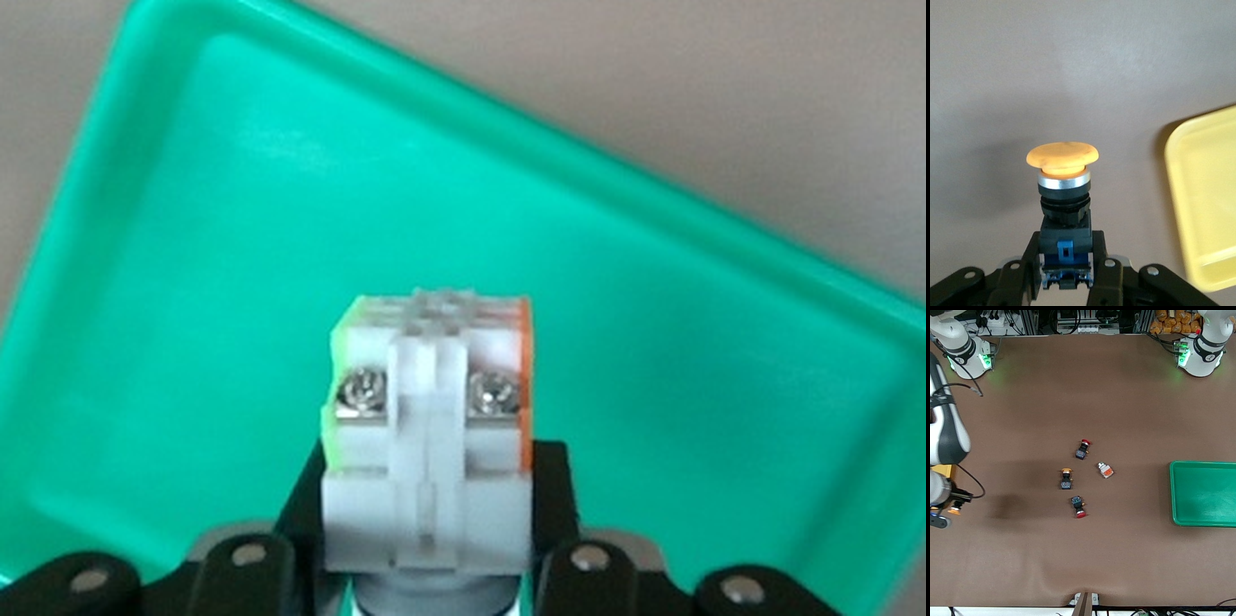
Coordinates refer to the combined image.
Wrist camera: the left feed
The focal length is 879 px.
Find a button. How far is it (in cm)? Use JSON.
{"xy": [425, 434], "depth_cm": 12.3}
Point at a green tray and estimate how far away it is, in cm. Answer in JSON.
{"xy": [192, 229], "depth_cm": 33.1}
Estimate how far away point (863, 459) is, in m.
0.340
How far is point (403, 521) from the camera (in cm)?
12.4
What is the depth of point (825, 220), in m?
0.326
